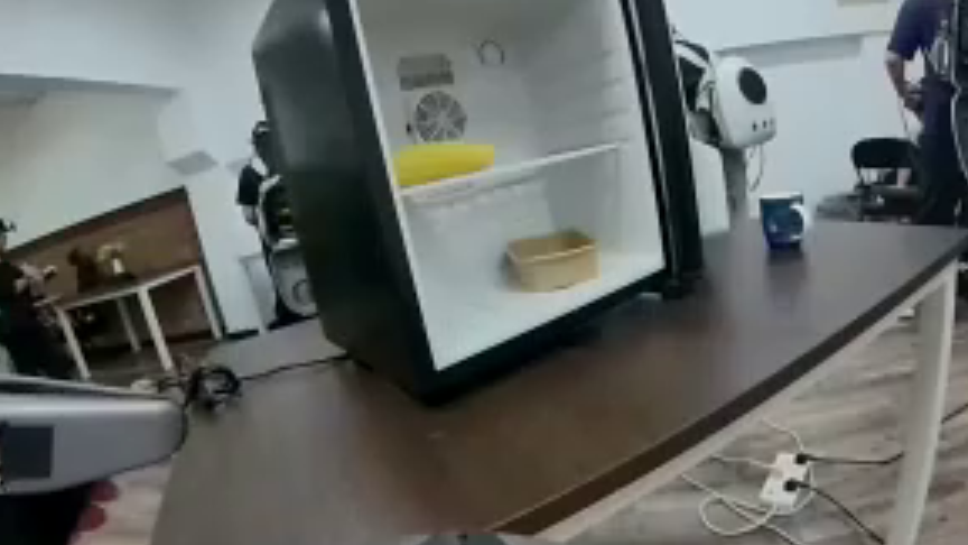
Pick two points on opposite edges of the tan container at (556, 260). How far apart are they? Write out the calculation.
True size ≈ 12.0 cm
Opposite edges: (509, 270), (598, 252)
Size in the image = √((598 − 509)² + (270 − 252)²) = 91 px
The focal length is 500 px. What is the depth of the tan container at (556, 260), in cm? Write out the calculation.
Depth = focal length × true size ÷ size in the image = 500 × 12.0 ÷ 91 = 65.9 cm
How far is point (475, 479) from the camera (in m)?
0.39
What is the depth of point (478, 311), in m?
0.65
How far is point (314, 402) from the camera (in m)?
0.62
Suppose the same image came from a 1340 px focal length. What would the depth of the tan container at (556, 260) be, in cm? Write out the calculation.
Depth = focal length × true size ÷ size in the image = 1340 × 12.0 ÷ 91 = 176.7 cm
